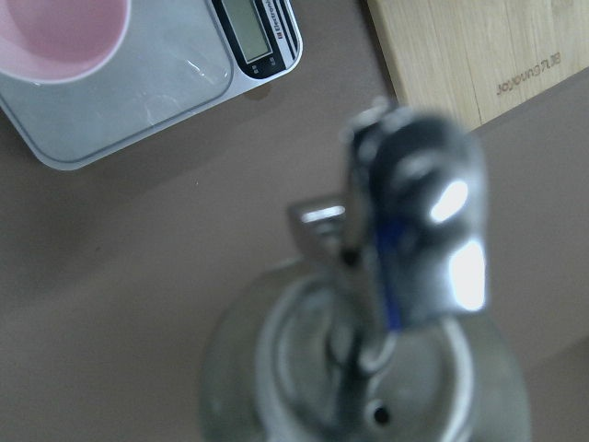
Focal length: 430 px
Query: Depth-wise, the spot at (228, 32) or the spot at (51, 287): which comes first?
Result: the spot at (228, 32)
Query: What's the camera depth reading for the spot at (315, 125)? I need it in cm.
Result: 36.3 cm
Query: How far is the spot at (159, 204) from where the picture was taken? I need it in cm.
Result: 35.1 cm
